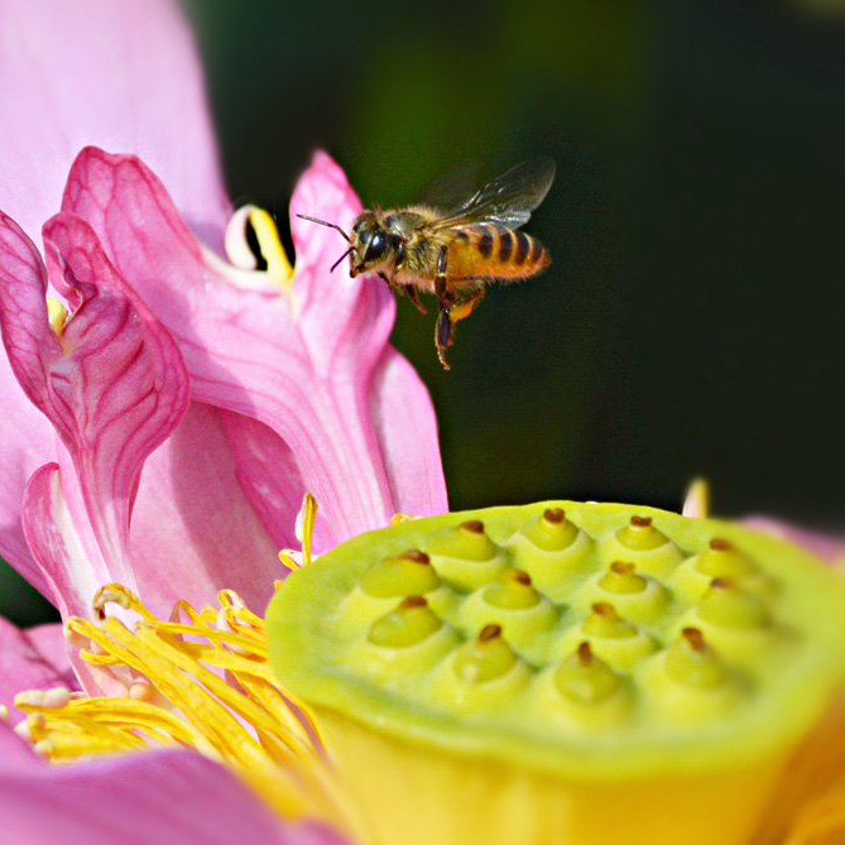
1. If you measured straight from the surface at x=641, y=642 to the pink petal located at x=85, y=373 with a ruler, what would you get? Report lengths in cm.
3.6
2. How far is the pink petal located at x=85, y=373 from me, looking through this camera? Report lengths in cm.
11.4
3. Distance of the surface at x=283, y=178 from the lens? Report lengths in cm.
12.9
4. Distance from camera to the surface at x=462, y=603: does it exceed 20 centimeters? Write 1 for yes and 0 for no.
0
